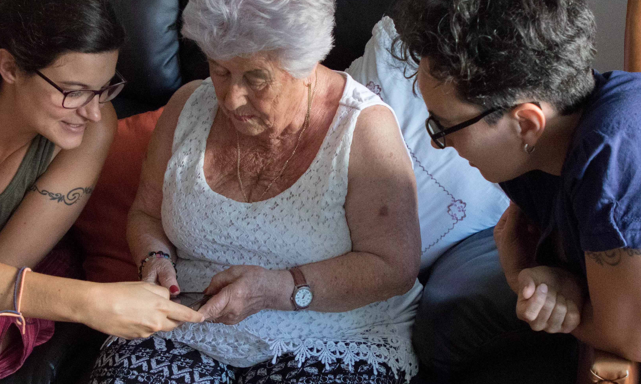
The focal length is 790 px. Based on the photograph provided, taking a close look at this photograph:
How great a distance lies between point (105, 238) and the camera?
6.08 feet

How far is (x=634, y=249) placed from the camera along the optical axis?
1057mm

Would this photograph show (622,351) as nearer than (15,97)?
Yes

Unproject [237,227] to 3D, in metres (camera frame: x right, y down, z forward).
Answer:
(-0.16, 0.07, 1.47)

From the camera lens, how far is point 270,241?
1.47 metres

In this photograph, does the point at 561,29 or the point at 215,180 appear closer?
the point at 561,29

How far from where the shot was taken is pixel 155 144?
1.64 m

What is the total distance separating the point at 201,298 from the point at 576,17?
2.62 feet

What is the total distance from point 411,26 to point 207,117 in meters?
0.58

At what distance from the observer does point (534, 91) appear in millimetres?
1107

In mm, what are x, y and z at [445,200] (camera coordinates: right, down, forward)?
(271, 21, 1737)

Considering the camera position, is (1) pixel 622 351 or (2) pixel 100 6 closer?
(1) pixel 622 351

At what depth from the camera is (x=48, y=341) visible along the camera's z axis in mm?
1637

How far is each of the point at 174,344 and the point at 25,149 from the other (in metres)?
0.53

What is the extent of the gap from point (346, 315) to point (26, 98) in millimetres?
742

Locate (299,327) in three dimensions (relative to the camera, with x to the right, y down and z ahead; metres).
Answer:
(-0.04, 0.25, 1.46)

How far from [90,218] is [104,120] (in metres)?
0.32

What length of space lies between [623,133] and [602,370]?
337 millimetres

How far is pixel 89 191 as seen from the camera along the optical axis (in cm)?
165

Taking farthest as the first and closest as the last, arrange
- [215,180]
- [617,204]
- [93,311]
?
[215,180]
[93,311]
[617,204]

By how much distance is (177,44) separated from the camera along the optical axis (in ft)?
7.01

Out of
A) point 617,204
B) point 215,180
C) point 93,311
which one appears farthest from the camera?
point 215,180

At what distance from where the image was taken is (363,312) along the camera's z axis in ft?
4.96
